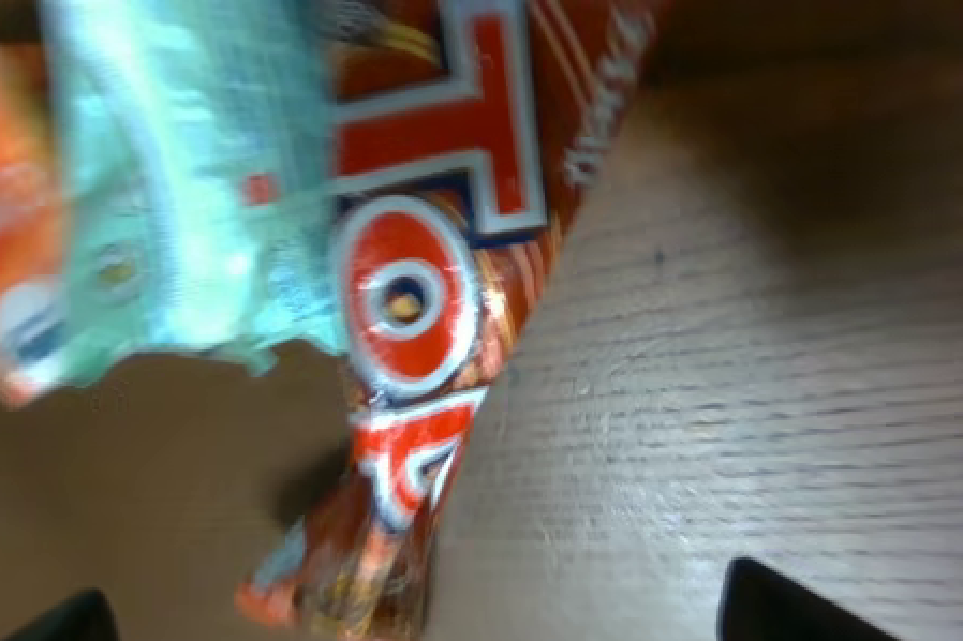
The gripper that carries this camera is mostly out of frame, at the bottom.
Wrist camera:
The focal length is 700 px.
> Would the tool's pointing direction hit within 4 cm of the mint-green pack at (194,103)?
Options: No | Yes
No
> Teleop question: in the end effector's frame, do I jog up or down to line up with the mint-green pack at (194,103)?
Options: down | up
up
